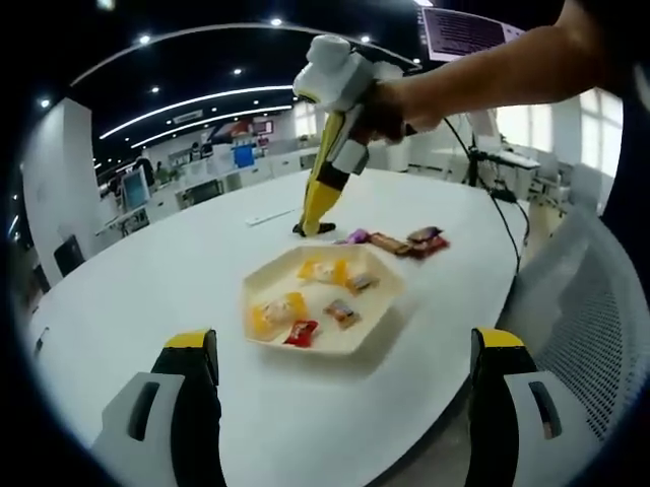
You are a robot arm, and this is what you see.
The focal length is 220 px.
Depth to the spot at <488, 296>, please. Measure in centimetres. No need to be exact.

~25 cm

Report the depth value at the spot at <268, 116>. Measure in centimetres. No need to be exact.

~522 cm

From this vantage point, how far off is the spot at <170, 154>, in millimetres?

~4424 mm

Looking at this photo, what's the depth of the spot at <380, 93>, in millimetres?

~173 mm

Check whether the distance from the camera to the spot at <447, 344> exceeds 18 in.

no

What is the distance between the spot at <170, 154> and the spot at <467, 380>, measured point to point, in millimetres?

~7151 mm

